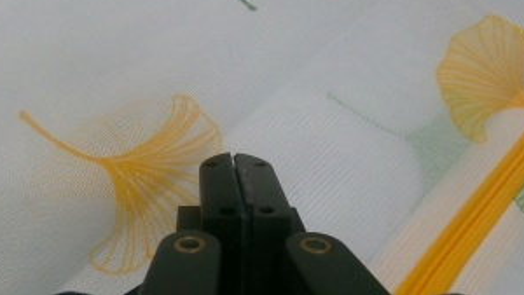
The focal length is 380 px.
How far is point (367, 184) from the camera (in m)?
0.12
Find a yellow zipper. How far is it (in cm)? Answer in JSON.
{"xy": [428, 281], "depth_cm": 11.4}
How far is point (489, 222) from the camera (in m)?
0.12
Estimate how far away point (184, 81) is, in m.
0.13
